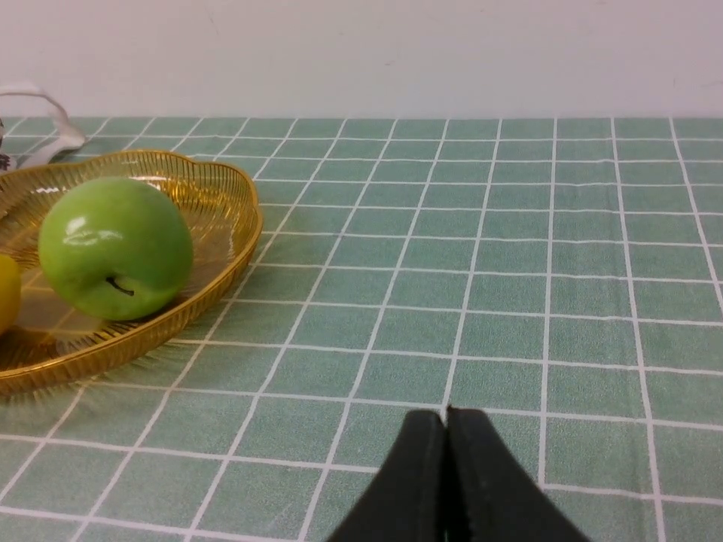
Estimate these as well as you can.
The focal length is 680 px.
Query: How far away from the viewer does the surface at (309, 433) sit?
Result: Its depth is about 32.3 cm.
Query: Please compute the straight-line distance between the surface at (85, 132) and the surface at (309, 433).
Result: Close to 47.6 cm.
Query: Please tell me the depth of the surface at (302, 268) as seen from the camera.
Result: Roughly 43.9 cm from the viewpoint.
